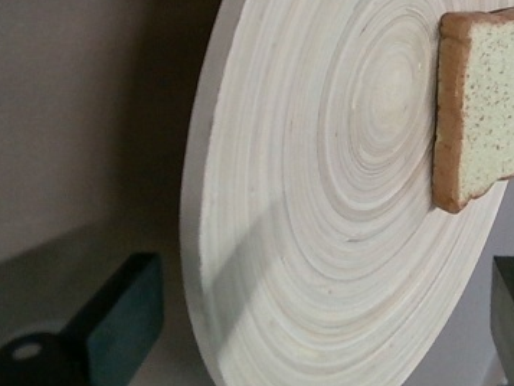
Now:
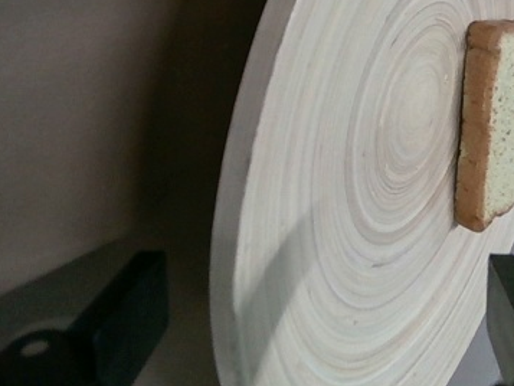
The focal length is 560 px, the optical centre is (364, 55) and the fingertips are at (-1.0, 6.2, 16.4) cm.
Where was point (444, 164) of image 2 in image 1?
[420, 149]
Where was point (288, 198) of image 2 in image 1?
[257, 168]
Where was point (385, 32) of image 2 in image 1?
[353, 20]
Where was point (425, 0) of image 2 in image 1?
out of view
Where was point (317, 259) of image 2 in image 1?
[291, 230]
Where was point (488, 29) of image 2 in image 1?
[459, 20]
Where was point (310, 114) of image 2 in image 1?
[277, 92]
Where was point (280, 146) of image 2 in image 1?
[246, 117]
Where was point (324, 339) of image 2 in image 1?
[299, 304]
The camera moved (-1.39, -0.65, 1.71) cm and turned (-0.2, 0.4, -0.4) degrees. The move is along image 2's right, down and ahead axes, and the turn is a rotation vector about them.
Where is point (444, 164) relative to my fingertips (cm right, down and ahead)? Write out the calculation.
In image 1: (420, 149)
Lens distortion: small
Corrected for the turn = (420, 149) rotated by (0.2, -0.4, 0.4) degrees = (415, 147)
Parallax in x = 415 − 444 = -29 px
Pixels from centre = 415 − 364 = 51 px
Depth = (focal length × move right − pixels from centre × move ahead) / parallax = (560 × (-1.39) − 51 × 1.71) / (-29) = (-778.4 − 87.21) / (-29) = -865.61 / (-29) = 29.8 cm
Right of the camera = (x − centre x) × depth / focal length = (444 − 364) × 29.8 / 560 = 4.3 cm
Down from the camera = (y − centre y) × depth / focal length = (164 − 55) × 29.8 / 560 = 5.8 cm
Offset = (right, down, depth) − fingertips = (4.3, 5.8, 29.8) − (-1.0, 6.2, 16.4) = (5.3, -0.4, 13.4) cm
Between the fingers? no
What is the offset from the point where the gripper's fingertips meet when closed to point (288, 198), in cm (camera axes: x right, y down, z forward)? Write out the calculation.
In image 1: (257, 168)
Lens distortion: small
Corrected for the turn = (257, 168) rotated by (0.2, -0.4, 0.4) degrees = (252, 165)
Parallax in x = 252 − 288 = -36 px
Pixels from centre = 252 − 364 = -112 px
Depth = (focal length × move right − pixels from centre × move ahead) / parallax = (560 × (-1.39) − (-112) × 1.71) / (-36) = (-778.4 − (-191.52)) / (-36) = -586.88 / (-36) = 16.3 cm
Right of the camera = (x − centre x) × depth / focal length = (288 − 364) × 16.3 / 560 = -2.2 cm
Down from the camera = (y − centre y) × depth / focal length = (198 − 55) × 16.3 / 560 = 4.2 cm
Offset = (right, down, depth) − fingertips = (-2.2, 4.2, 16.3) − (-1.0, 6.2, 16.4) = (-1.2, -2.0, -0.1) cm
Between the fingers? no
